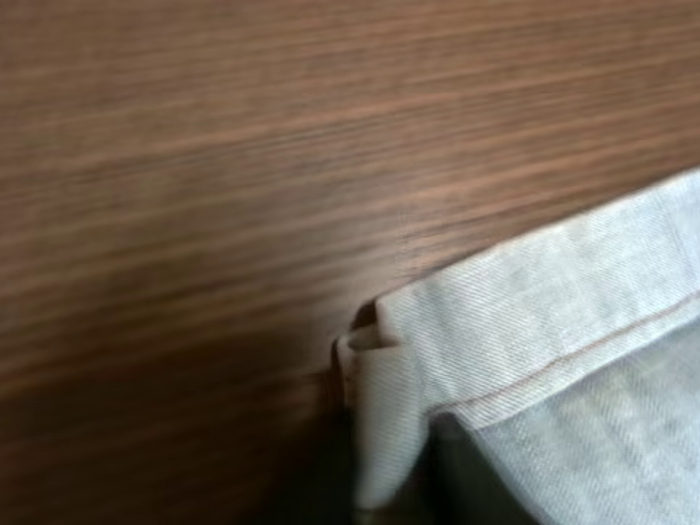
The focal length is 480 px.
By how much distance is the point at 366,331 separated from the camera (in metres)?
0.103

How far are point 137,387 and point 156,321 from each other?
0.52 inches

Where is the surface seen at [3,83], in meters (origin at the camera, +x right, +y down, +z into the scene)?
(-0.071, -0.037, 0.105)

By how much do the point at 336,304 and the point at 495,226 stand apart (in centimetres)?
4.2

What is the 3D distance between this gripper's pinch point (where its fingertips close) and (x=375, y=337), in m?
0.020

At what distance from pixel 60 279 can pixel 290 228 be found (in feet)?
0.152

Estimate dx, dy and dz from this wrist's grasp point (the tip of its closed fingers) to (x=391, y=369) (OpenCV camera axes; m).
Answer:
(0.000, -0.013, -0.003)

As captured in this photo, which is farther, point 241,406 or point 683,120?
point 683,120

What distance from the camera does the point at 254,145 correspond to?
108mm

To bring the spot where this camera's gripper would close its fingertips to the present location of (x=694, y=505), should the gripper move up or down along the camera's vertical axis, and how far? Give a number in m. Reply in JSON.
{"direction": "down", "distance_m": 0.019}

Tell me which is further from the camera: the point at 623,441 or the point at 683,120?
the point at 683,120

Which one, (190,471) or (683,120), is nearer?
(190,471)

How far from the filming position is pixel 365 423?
0.088 metres

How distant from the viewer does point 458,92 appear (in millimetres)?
116

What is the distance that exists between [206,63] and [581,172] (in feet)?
0.308

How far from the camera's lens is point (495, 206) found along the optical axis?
0.112 meters

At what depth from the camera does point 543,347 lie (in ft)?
0.328

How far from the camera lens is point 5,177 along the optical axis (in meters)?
0.102

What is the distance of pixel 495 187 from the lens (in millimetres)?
112

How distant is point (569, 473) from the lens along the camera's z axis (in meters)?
0.095

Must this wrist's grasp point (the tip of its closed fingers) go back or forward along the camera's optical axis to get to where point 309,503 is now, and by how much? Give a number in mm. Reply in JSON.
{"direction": "back", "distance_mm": 29}

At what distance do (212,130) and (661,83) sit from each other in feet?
0.391

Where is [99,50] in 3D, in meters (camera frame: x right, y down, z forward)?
(-0.054, -0.046, 0.108)

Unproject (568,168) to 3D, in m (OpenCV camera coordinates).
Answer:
(0.055, -0.024, 0.115)

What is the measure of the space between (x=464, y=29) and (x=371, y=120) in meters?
0.036
